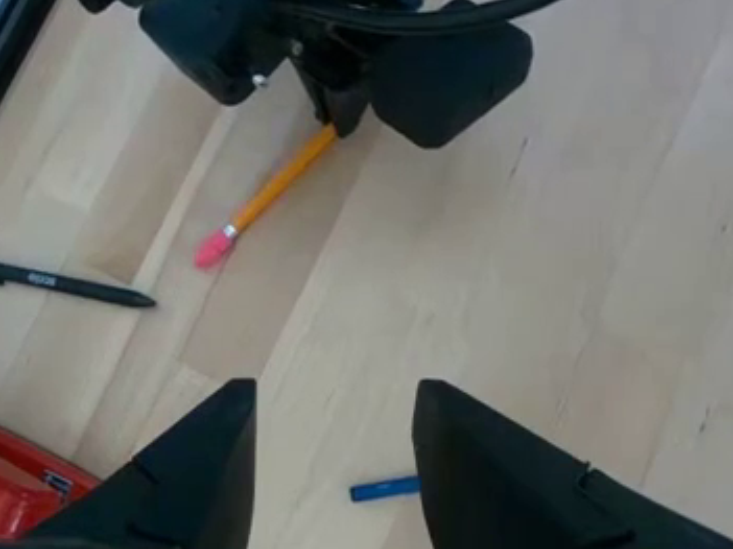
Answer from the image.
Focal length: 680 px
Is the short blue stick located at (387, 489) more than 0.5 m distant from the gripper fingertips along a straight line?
Nope.
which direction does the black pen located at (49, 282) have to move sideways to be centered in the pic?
right
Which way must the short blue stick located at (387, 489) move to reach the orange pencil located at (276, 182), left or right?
left
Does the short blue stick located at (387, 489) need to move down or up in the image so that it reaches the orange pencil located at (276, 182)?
up
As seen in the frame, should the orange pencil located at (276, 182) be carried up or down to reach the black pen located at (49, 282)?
down
